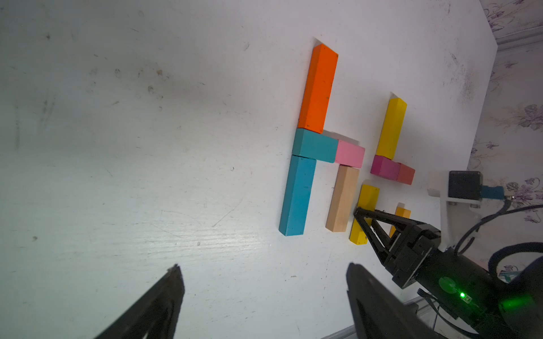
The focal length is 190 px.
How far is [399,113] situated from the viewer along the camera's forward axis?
308 mm

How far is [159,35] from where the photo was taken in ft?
0.48

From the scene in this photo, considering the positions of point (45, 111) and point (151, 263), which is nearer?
point (45, 111)

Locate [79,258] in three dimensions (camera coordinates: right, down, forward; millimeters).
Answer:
(-143, 65, 143)

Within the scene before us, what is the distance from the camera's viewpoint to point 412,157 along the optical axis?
0.38 meters

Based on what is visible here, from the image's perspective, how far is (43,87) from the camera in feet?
0.40

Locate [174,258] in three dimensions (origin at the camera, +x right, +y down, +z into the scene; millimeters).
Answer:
(-87, 80, 177)

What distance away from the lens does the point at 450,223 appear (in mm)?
227

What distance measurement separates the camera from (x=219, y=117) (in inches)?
7.00

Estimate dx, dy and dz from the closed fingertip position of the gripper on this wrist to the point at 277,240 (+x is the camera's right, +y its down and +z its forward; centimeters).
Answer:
(1.1, 3.5, 14.0)

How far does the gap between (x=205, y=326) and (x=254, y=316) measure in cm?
6.2

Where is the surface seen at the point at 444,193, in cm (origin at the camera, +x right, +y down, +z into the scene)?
(21.5, 3.1, 23.2)

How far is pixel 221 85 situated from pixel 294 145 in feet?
0.33

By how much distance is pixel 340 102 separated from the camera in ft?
0.83

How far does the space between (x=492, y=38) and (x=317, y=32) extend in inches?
25.54

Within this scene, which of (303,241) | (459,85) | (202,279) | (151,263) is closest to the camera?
(151,263)

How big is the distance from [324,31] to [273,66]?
8.3 cm

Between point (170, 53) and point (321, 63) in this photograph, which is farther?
point (321, 63)

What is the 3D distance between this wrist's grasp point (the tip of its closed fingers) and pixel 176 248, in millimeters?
120

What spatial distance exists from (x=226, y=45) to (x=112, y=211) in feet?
0.53

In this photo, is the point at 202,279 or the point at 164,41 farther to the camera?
the point at 202,279

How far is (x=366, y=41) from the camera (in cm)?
26.0

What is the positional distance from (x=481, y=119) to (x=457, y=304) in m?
0.65

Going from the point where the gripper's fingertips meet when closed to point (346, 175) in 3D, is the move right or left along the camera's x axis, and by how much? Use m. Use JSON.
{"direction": "right", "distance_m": 0.107}

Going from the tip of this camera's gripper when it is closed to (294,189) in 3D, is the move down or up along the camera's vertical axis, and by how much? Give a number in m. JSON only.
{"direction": "up", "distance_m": 0.026}

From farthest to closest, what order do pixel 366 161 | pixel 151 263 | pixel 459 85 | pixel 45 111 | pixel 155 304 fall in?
pixel 459 85
pixel 366 161
pixel 151 263
pixel 45 111
pixel 155 304

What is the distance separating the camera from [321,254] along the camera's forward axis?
281 mm
